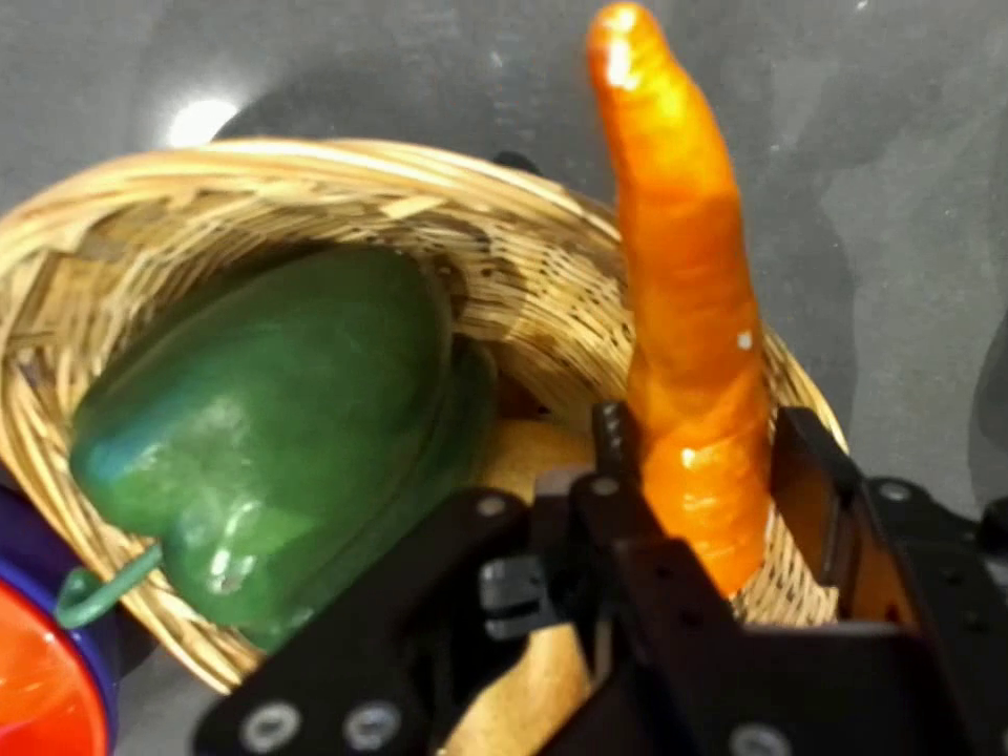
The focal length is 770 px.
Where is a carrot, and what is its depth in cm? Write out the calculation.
Position in the image: (697, 397)
Opposite edges: (630, 304), (752, 290)
Size in the image = √((752 − 630)² + (304 − 290)²) = 123 px
True size ≈ 2.3 cm
Distance from the camera = focal length × true size / size in the image = 770 × 2.3 / 123 = 14.4 cm
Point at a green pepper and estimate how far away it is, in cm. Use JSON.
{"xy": [287, 418], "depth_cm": 15.4}
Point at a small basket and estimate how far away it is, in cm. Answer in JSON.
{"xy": [95, 253], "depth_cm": 15.7}
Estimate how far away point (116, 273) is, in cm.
16.5
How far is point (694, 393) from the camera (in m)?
0.151
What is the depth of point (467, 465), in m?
0.191
